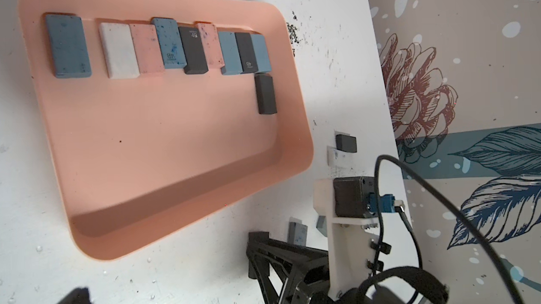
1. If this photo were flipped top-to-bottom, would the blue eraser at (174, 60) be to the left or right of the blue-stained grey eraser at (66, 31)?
Right.
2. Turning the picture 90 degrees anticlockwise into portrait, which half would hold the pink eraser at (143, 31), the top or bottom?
Bottom.
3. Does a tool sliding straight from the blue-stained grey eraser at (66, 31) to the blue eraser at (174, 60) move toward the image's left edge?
No.
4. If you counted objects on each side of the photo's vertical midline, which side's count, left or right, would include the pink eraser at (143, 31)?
Left.
